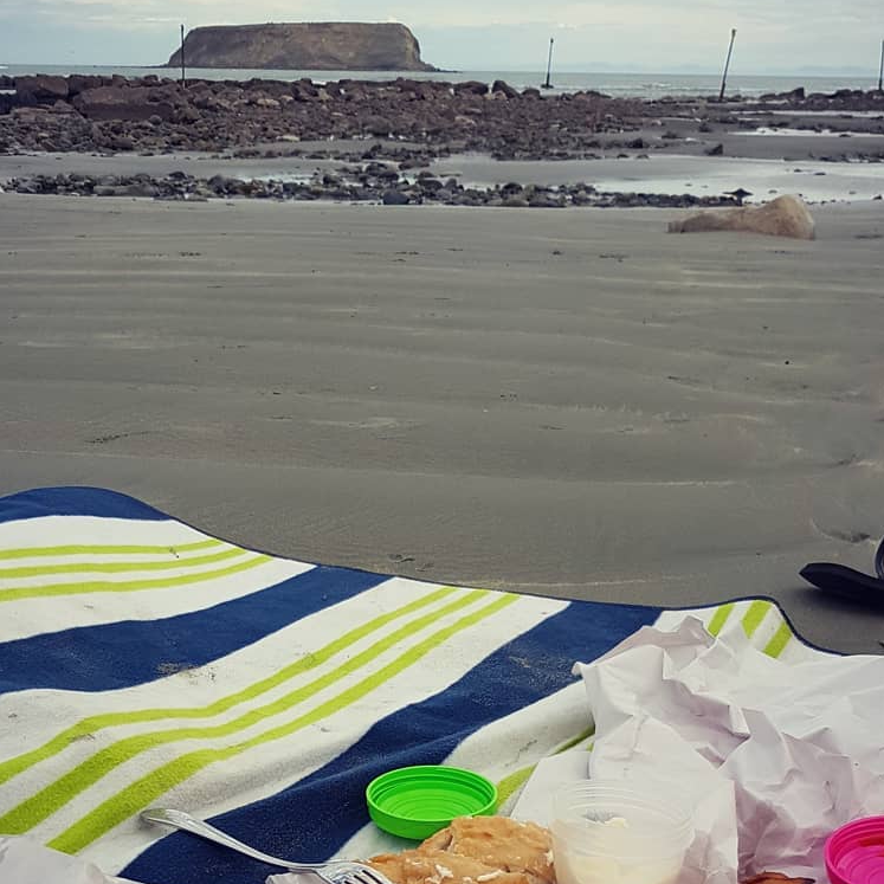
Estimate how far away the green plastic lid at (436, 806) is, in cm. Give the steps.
Opposite edges: (372, 822), (486, 778)
Physical span ≈ 7.5 cm
Span in the image = √((486 - 372)² + (822 - 778)²) = 122 px
Focal length ≈ 1290 px
Depth = focal length · physical span / span in the image = 1290 · 7.5 / 122 = 79.3 cm
